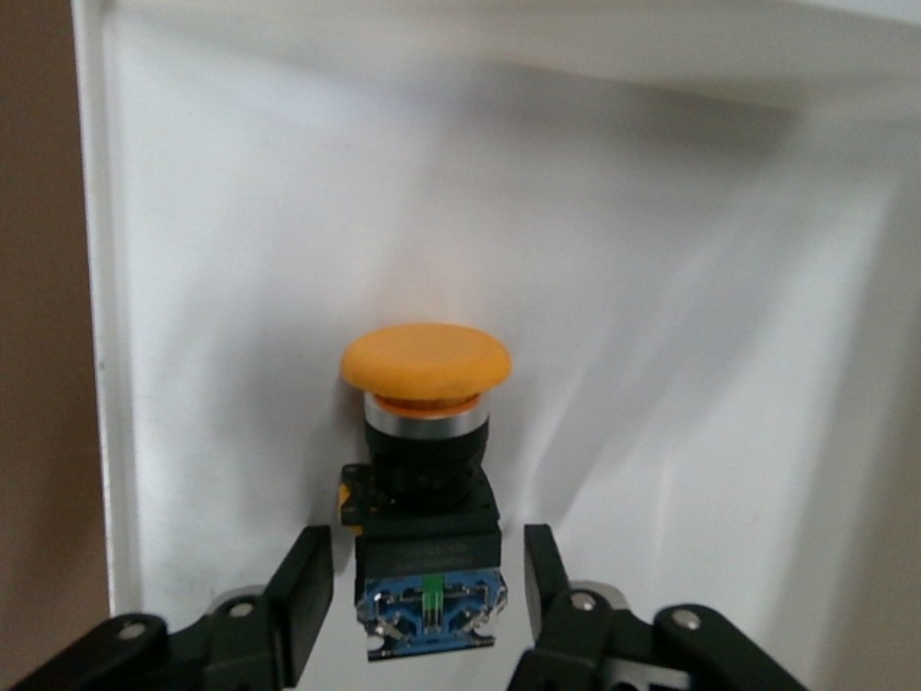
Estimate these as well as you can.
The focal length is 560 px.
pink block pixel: no pink block in view
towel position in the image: no towel in this image
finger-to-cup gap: no cup in view
yellow button pixel: column 425, row 434
